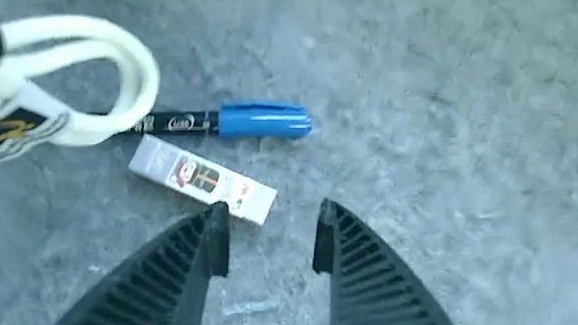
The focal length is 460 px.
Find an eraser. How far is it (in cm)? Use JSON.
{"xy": [202, 181], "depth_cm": 19.3}
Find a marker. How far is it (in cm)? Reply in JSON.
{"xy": [221, 123], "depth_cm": 20.4}
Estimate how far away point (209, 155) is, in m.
0.209
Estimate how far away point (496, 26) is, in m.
0.229
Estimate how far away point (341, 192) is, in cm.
20.7
